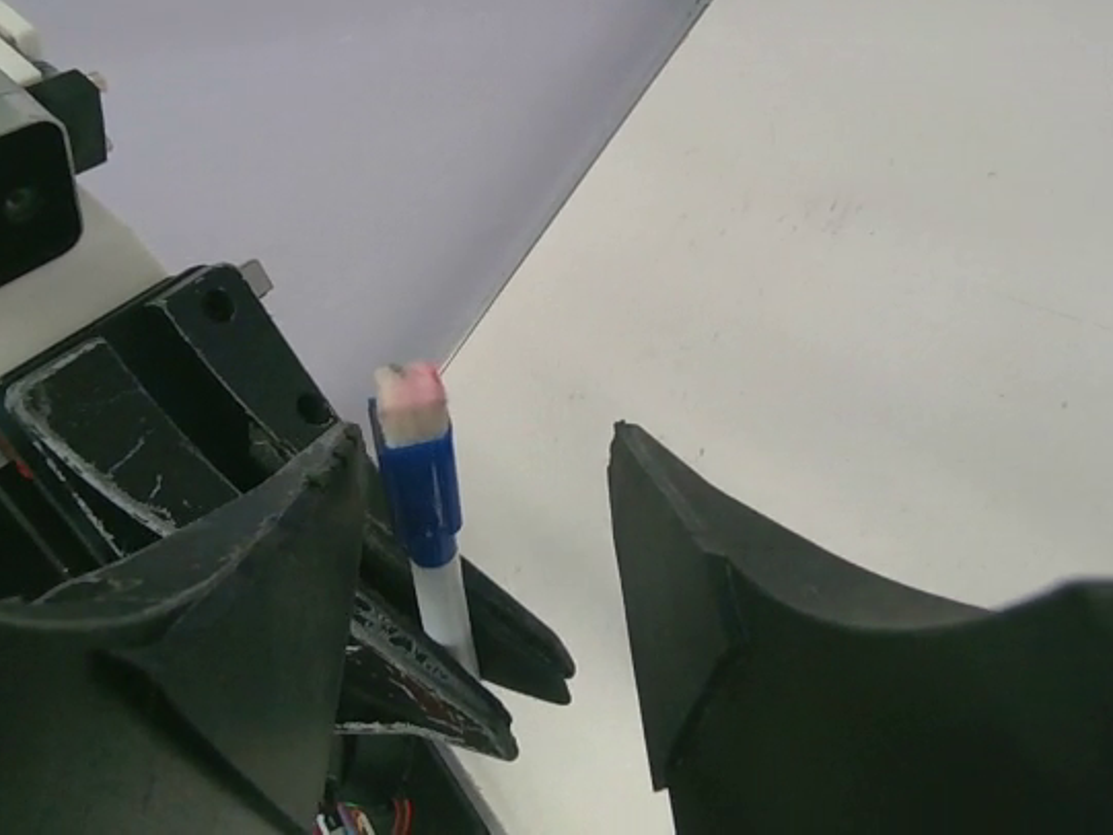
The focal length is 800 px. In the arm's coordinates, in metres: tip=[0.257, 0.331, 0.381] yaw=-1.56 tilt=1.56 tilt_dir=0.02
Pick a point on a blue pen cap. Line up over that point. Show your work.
Blue pen cap: at (418, 474)
Spot straight below the gripper: (972, 762)
Error right in the picture ≈ 0.002 m
Error up in the picture ≈ -0.017 m (as if seen from straight overhead; perspective puts the point's pixel above the landing spot)
Picture right, in the arm's axes = (cos(yaw), sin(yaw)) = (cos(-1.56), sin(-1.56)) = (0.011, -1.000)
Picture up, in the arm's axes = (-sin(yaw), cos(yaw)) = (1.000, 0.011)
Move = error right * picture right + error up * picture up = 0.002 * (0.011, -1.000) + (-0.017) * (1.000, 0.011) = (-0.017, -0.002) m
New position = tip + move = (0.257, 0.331) + (-0.017, -0.002) = (0.240, 0.329) m
Length of the move = sqrt((-0.017)^2 + (-0.002)^2) = 0.017 m
Lined up before moving (within 0.02 m)? 0.017 < 0.02, so yes
